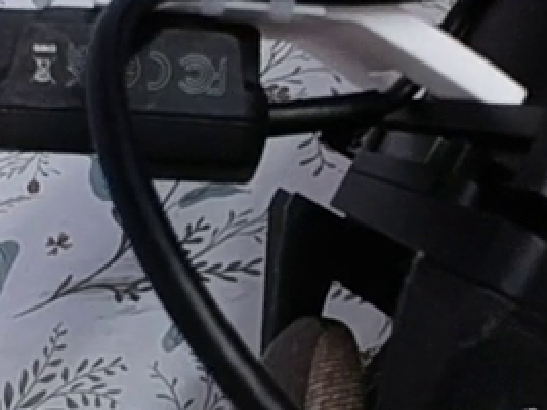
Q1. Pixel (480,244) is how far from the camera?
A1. 9.4cm from the camera.

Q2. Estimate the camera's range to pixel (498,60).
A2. About 12.5cm from the camera.

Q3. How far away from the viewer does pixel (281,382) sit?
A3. Approximately 12.2cm.

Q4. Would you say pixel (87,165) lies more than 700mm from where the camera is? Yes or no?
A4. no

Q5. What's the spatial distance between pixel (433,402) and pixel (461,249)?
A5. About 2.2cm apart.

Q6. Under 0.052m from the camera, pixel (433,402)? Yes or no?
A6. no

